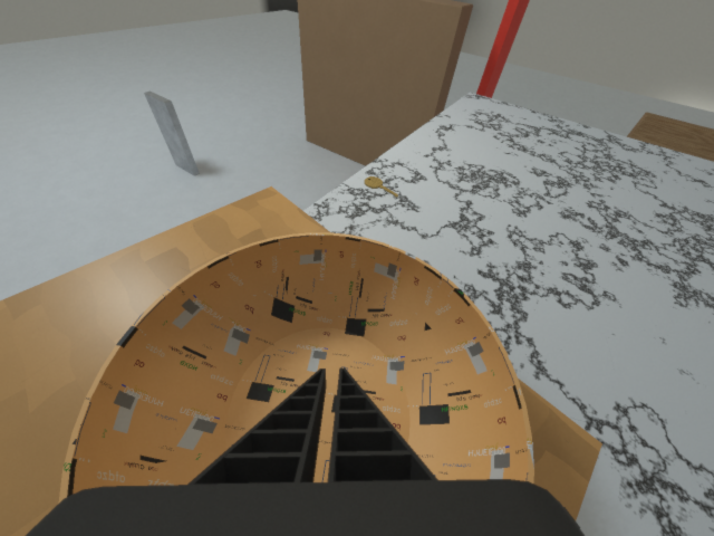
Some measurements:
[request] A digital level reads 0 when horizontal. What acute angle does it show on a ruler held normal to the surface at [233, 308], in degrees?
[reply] 38°
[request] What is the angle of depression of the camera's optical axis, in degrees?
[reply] 49°
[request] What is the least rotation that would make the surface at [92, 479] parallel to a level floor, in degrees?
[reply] 78°
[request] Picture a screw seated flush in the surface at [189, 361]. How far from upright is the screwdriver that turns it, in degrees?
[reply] 49°
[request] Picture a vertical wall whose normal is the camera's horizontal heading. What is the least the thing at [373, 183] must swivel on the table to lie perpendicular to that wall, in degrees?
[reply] 52°
